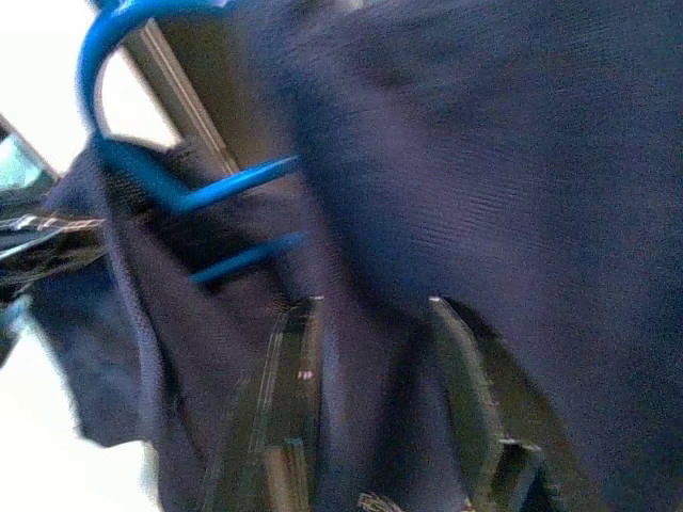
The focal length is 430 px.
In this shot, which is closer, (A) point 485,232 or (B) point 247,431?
(B) point 247,431

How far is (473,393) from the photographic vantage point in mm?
76

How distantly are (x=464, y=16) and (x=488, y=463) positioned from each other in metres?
0.081

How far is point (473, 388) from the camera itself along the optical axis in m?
0.077

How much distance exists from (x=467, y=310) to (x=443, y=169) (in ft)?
0.102

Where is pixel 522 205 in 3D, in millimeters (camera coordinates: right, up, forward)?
(42, 9, 99)

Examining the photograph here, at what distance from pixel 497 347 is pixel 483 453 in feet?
0.068

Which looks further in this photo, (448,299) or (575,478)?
(448,299)

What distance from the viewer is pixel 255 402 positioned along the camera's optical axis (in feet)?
0.244

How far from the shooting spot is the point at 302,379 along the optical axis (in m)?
0.078

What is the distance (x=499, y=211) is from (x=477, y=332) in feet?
0.095

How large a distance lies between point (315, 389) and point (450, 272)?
0.043 m

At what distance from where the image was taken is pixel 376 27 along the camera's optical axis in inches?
3.27

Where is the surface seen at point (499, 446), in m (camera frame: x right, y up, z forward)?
(0.025, -0.031, 0.068)

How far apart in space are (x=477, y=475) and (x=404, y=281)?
0.145ft

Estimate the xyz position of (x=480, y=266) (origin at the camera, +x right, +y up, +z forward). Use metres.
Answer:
(0.033, -0.004, 0.101)

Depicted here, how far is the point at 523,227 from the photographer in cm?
10.0

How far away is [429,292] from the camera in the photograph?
0.103 m

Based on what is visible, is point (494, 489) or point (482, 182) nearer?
point (494, 489)

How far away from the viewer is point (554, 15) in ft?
0.267

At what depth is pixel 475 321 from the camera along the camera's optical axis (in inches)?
3.50
